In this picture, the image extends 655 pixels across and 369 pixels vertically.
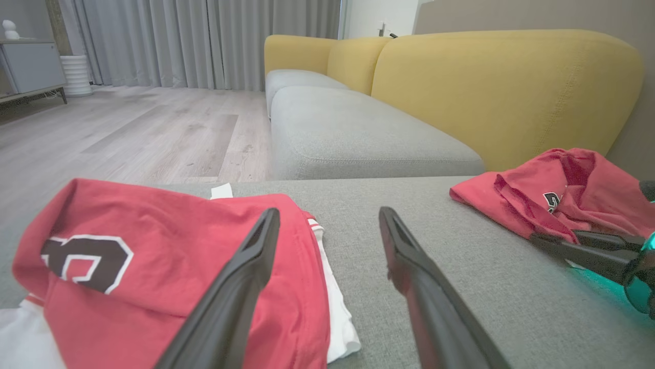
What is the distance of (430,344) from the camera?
6.1 cm

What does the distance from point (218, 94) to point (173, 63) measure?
28.60 inches

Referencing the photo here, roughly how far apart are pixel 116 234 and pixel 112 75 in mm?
3832

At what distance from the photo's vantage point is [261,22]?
2942mm

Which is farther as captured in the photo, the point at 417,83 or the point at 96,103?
the point at 96,103

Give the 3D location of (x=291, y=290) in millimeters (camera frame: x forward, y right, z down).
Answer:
(187, -27, 71)

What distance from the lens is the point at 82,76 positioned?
2.212m

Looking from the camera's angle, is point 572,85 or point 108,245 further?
point 572,85

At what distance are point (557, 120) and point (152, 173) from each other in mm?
1469

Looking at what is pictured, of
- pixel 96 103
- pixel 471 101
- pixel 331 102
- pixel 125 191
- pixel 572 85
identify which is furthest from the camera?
pixel 96 103

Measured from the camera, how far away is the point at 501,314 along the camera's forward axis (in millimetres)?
190

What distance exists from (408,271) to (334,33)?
3.754 m

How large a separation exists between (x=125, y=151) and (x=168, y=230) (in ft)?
4.898

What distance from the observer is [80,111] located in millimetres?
1831

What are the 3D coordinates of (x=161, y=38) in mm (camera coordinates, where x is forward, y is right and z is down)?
(2771, -1899, -1800)

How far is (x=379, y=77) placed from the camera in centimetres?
143.7

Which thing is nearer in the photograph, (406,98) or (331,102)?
(331,102)

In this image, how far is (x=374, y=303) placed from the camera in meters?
0.191

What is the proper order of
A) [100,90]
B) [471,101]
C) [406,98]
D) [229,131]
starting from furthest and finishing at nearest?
[100,90]
[229,131]
[406,98]
[471,101]

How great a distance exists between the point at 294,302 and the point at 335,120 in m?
0.669

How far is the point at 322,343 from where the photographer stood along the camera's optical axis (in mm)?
156

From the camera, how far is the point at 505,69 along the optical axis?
693 mm

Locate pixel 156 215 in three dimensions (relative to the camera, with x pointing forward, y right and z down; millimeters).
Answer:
(178, -124, 14)
